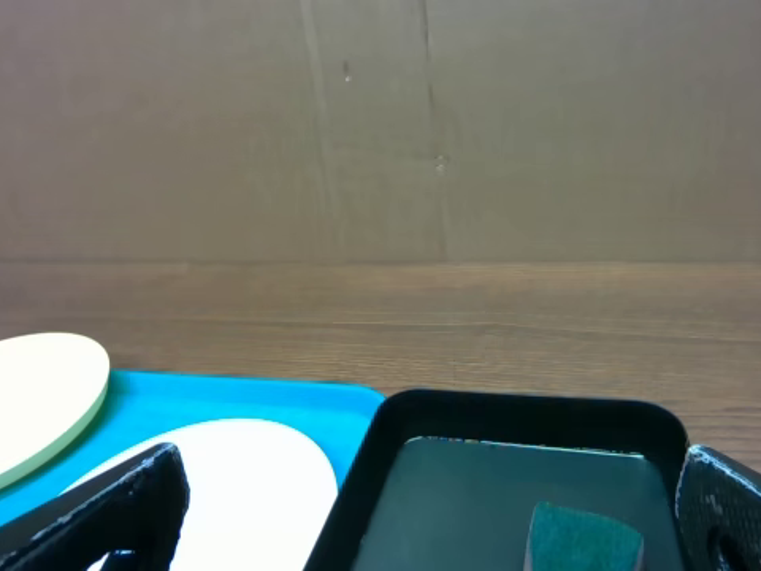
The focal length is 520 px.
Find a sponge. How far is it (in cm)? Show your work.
Pixel: (577, 541)
Opposite edges: (528, 536), (641, 536)
Apparent span = 641 - 528 = 113 px
True span ≈ 5.4 cm
Depth = focal length · true span / apparent span = 520 · 5.4 / 113 = 24.8 cm
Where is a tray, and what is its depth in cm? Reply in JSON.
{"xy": [157, 402], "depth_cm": 43.9}
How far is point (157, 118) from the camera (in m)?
0.68
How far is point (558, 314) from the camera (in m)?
0.51
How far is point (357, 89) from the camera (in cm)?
59.9
